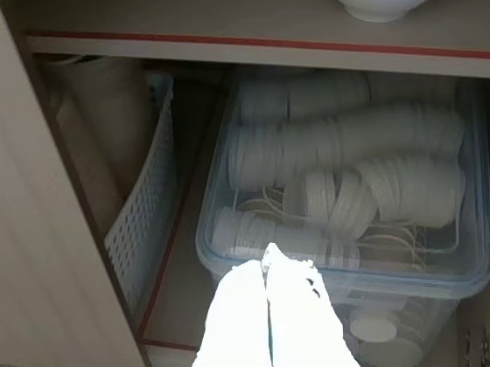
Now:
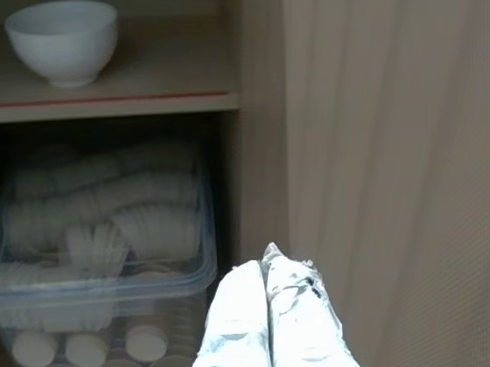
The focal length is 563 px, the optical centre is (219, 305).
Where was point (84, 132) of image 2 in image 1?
hidden
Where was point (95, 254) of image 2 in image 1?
[337, 216]
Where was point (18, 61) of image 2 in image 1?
out of view
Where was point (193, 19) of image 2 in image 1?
out of view
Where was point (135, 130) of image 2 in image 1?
hidden
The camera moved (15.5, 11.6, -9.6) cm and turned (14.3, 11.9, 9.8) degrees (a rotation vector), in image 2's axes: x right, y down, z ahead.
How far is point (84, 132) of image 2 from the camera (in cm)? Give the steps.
Same point in image 1: hidden, so can't triangulate
Depth ≈ 96.5 cm
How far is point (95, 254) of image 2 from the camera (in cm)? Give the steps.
Same point in image 1: (337, 216)
Lens distortion: small
Corrected for the turn = (337, 216) rotated by (-14.3, -11.9, -9.8) degrees = (213, 349)
Disparity in x = 213 - 95 = 118 px
Pixels from centre = 213 - 219 = -6 px
Depth = (focal length · move right - pixels from centre · move ahead) / disparity = (563 · 15.5 - (-6) · (-9.6)) / 118 = (8726.5 - 57.6) / 118 = 8668.9 / 118 = 73.5 cm
